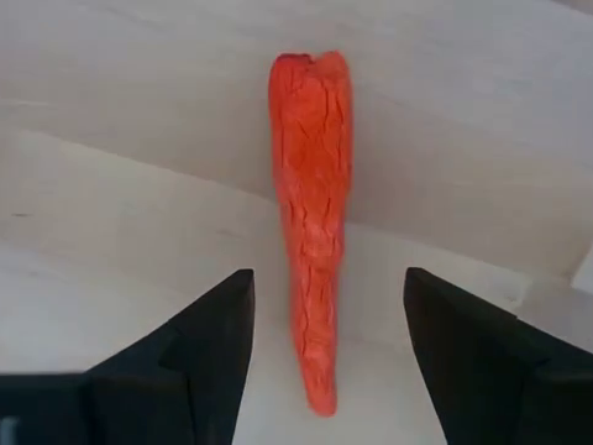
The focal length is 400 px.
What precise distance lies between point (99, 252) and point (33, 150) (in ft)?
0.147

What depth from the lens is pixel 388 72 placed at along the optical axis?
0.449 feet

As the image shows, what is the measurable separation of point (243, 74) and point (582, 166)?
4.97 inches

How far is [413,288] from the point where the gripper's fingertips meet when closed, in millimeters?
22

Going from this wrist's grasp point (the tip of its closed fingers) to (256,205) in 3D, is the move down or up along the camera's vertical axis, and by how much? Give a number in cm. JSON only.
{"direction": "up", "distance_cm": 2.5}

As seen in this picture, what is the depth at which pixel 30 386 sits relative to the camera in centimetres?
3.3

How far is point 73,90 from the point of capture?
0.140 meters

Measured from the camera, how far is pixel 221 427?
0.075 meters

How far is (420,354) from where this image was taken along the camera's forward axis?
0.311ft

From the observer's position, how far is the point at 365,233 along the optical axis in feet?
0.504

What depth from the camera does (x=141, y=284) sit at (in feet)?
0.529

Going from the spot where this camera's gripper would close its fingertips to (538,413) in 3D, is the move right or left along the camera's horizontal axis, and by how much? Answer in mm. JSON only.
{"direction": "right", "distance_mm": 26}

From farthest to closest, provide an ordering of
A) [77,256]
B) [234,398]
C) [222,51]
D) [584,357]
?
[77,256] > [222,51] > [234,398] > [584,357]

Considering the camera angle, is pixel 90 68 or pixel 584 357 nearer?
pixel 584 357

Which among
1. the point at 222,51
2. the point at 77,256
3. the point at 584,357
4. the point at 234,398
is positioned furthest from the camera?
the point at 77,256

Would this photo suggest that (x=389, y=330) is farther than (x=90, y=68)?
Yes

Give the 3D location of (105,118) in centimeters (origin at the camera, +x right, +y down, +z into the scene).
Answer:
(-6.9, -3.8, 14.2)

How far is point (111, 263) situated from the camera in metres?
0.159

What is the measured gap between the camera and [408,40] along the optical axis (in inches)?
5.26

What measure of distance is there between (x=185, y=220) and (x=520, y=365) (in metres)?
0.122

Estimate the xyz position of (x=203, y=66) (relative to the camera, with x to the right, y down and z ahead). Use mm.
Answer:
(-32, -54, 137)

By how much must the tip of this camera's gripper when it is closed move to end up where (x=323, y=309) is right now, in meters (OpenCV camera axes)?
(0.000, 0.013, 0.034)

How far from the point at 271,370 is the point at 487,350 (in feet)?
0.392

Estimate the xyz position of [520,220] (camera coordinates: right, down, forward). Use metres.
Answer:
(0.085, -0.001, 0.151)

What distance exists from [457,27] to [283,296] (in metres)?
0.115

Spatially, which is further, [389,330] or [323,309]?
[389,330]

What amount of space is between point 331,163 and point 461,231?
6.4 centimetres
